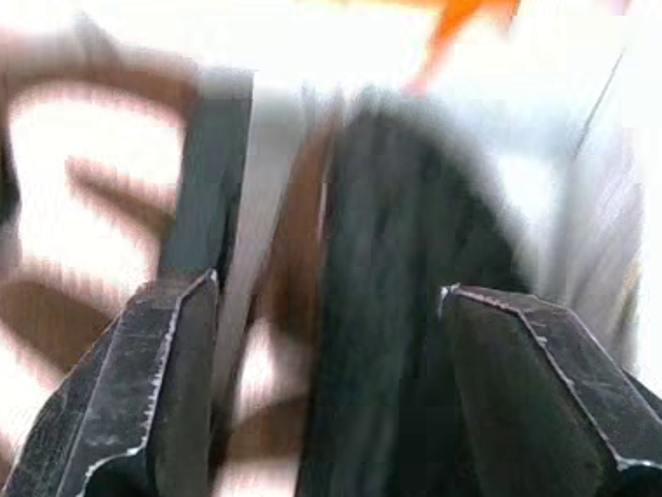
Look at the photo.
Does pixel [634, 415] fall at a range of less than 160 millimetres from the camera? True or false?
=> true
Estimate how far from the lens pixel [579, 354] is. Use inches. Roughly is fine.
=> 3 inches
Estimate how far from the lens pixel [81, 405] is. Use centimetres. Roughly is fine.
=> 6 centimetres
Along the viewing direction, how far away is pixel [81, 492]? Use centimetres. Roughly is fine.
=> 6 centimetres
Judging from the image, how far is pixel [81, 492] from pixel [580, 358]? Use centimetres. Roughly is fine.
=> 5 centimetres
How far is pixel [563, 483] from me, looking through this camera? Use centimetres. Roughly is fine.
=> 7 centimetres
